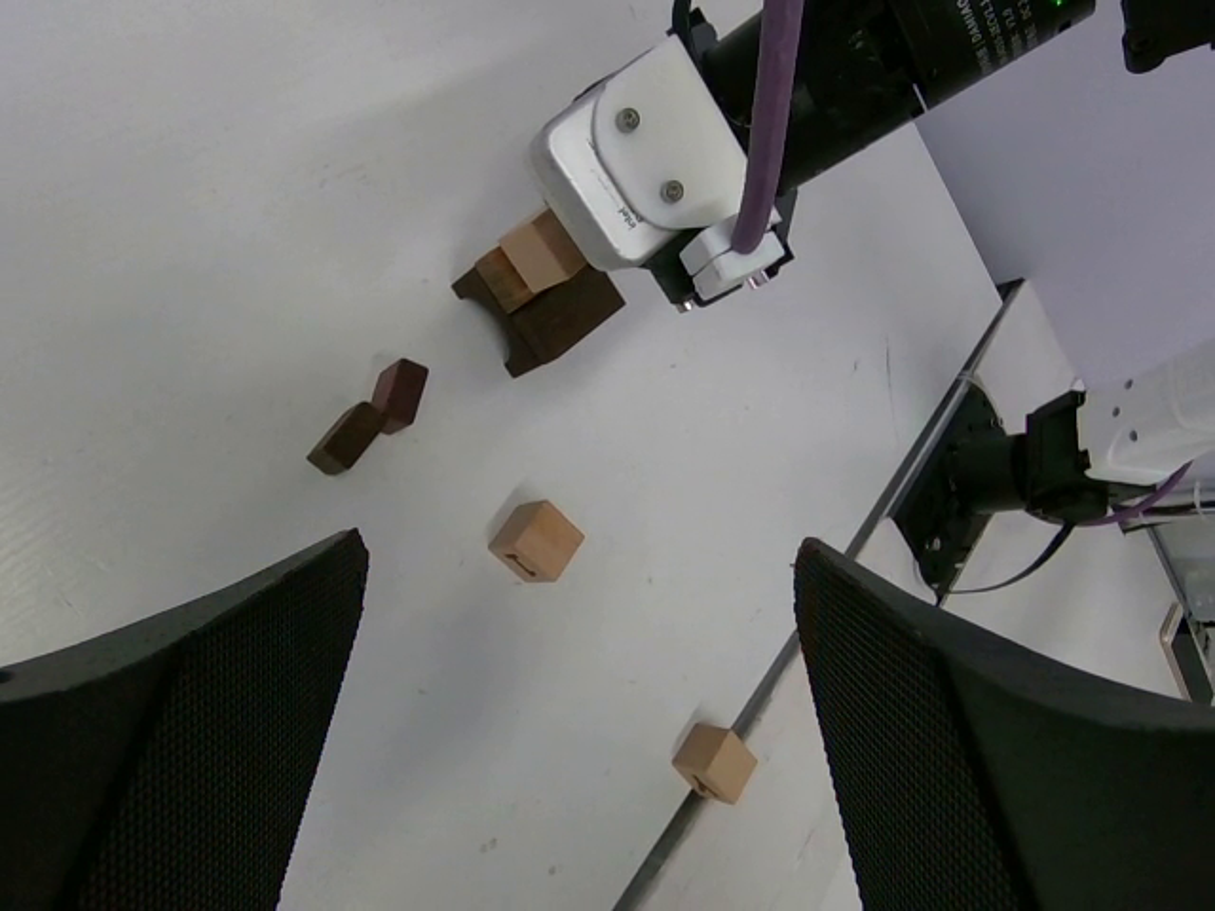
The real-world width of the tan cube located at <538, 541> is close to 1.5 inches.
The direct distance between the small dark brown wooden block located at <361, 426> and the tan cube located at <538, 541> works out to 4.0 inches.
